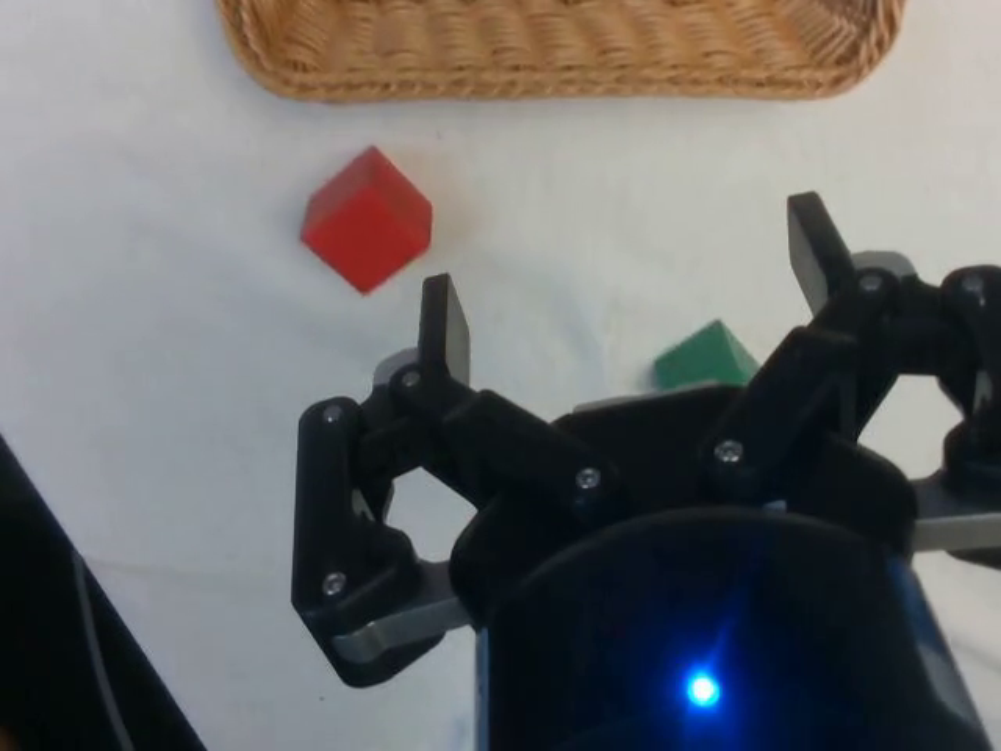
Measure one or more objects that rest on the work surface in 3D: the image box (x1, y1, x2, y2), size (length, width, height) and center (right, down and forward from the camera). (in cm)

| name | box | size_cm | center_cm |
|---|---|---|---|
| red cube | [300, 147, 432, 293] | [5.1, 5.1, 5.0] | [-7.1, -8.8, 51.5] |

